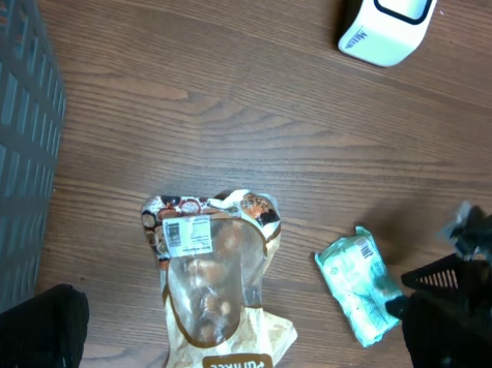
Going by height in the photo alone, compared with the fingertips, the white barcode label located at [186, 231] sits higher.
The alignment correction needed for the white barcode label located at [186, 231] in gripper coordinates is 0.057 m to the left and 0.118 m down.
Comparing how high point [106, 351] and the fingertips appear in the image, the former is lower.
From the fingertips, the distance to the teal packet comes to 0.334 m.
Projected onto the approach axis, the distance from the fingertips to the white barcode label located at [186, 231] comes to 0.215 m.
